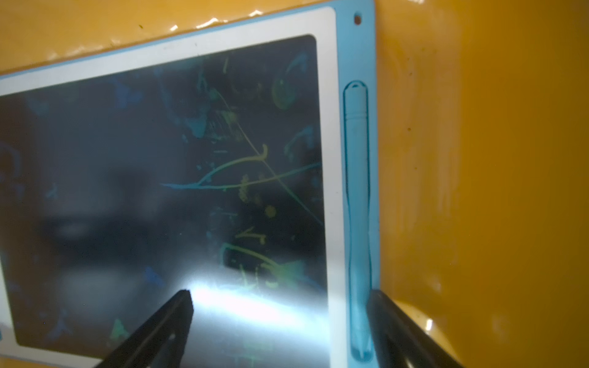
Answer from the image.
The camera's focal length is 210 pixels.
the tablet left-right offset: 5.4 cm to the left.
tool-frame up/down offset to the tablet: 4.3 cm up.
tool tip to the tablet along axis: 3.5 cm.
